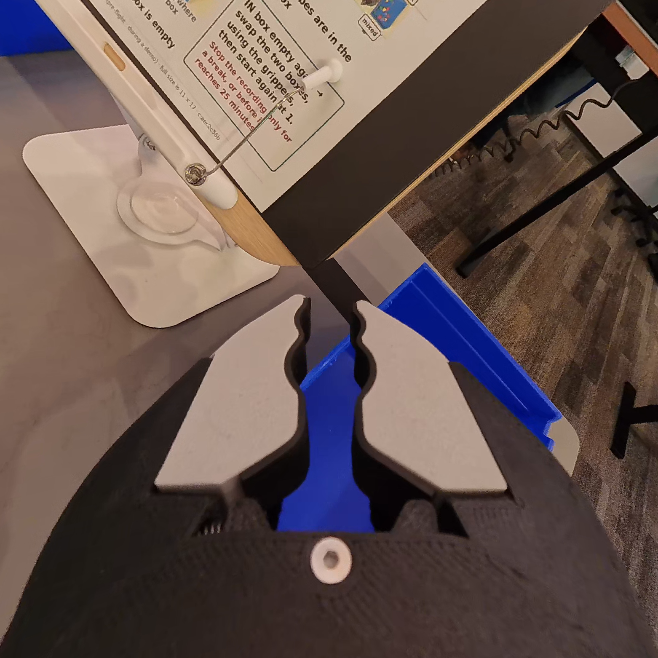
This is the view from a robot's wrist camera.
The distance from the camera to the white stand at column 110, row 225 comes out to 323 millimeters.
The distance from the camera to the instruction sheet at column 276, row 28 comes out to 178 millimeters.
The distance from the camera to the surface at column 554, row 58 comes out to 160 millimeters.
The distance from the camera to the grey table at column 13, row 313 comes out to 270 millimeters.
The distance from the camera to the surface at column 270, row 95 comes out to 184 millimeters.
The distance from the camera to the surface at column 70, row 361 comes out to 275 millimeters.
